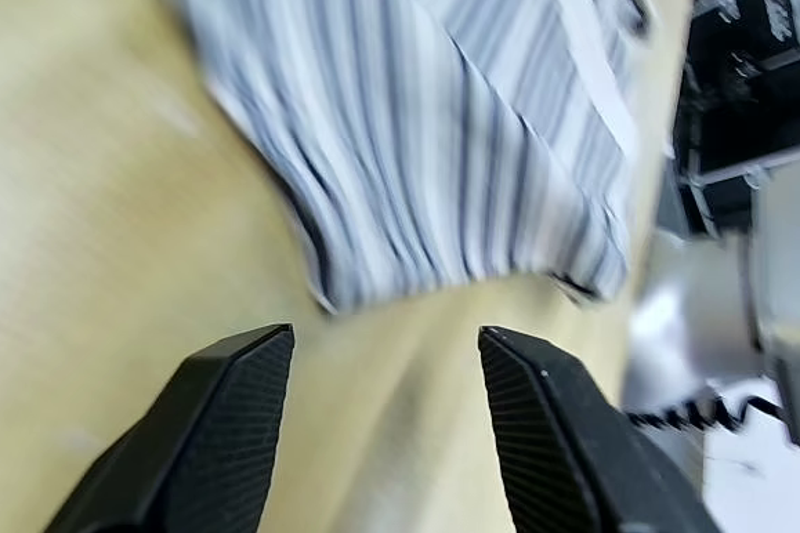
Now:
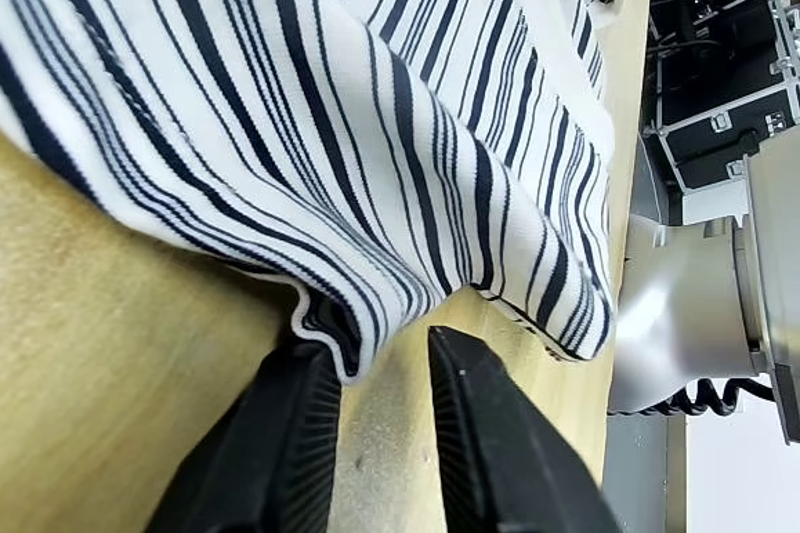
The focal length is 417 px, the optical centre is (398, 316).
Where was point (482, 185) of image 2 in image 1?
[526, 159]
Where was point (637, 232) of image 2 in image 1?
[658, 243]
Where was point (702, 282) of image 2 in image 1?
[713, 287]
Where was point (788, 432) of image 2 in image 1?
[786, 429]
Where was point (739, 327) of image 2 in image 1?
[745, 331]
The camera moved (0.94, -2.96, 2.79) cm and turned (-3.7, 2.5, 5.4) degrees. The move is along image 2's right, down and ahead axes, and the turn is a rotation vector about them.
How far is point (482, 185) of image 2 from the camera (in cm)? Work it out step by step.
In image 1: (526, 159)
Lens distortion: small
Without the rotation = (526, 159) rotated by (3.7, -2.5, -5.4) degrees = (493, 119)
Disparity in y = 119 - 185 = -66 px
Pixels from centre = 119 - 316 = -197 px
Depth = (focal length · move down - pixels from centre · move ahead) / disparity = (417 · (-2.96) - (-197) · 2.79) / (-66) = (-1234.32 - (-549.63)) / (-66) = -684.69 / (-66) = 10.4 cm
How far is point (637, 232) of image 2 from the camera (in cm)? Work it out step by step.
In image 1: (658, 243)
Lens distortion: small
Without the rotation = (658, 243) rotated by (3.7, -2.5, -5.4) degrees = (628, 194)
Disparity in y = 194 - 232 = -38 px
Pixels from centre = 194 - 316 = -122 px
Depth = (focal length · move down - pixels from centre · move ahead) / disparity = (417 · (-2.96) - (-122) · 2.79) / (-38) = (-1234.32 - (-340.38)) / (-38) = -893.94 / (-38) = 23.5 cm
